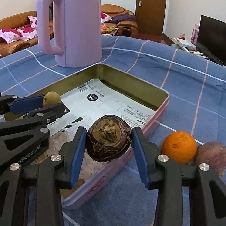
<question>What would you say the width of the dark purple-brown shrivelled fruit seen at [109, 140] is? Measure in mm. Tell me briefly.</question>
<answer>Looks like 35 mm.</answer>
